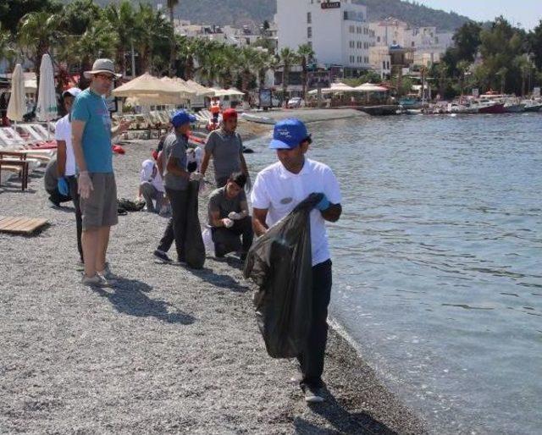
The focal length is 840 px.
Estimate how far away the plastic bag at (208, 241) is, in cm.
1032.0
